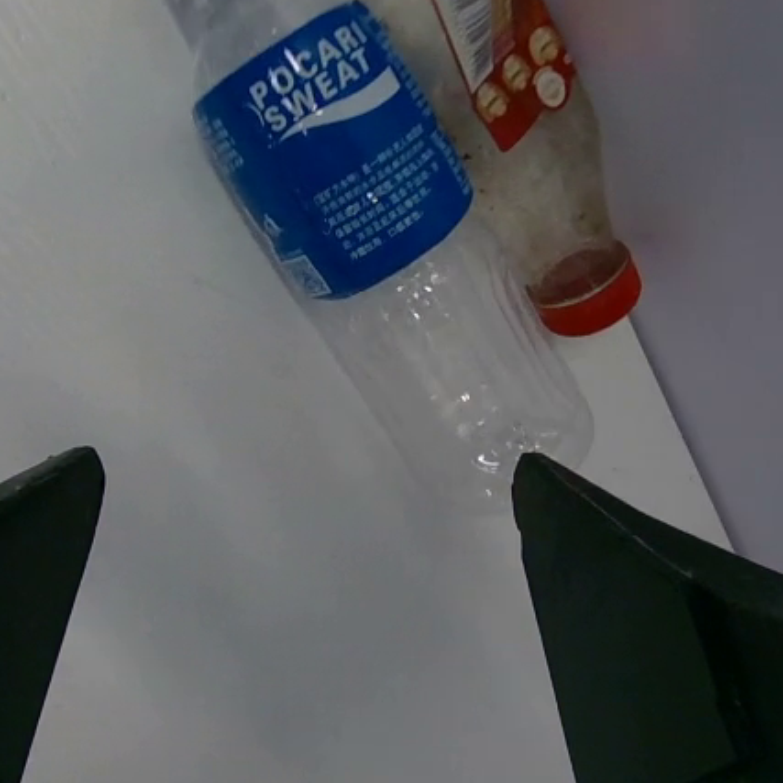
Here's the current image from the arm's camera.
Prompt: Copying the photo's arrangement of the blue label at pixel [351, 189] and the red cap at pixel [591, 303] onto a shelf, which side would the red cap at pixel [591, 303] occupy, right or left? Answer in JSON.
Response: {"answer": "right"}

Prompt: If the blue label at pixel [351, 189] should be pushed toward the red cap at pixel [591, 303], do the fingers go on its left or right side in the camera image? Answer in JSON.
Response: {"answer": "left"}

